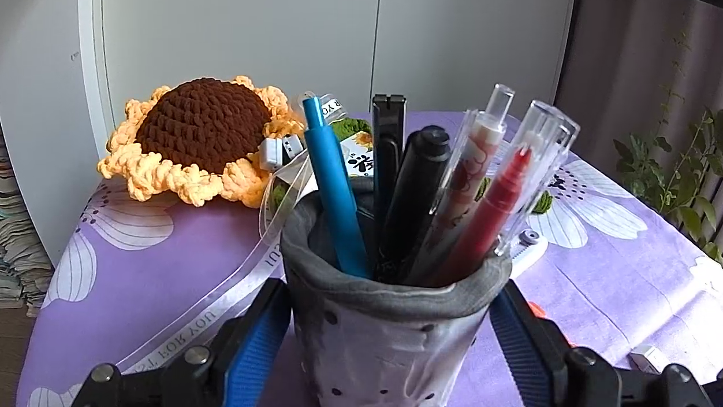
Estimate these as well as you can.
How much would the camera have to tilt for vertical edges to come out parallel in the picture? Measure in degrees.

33

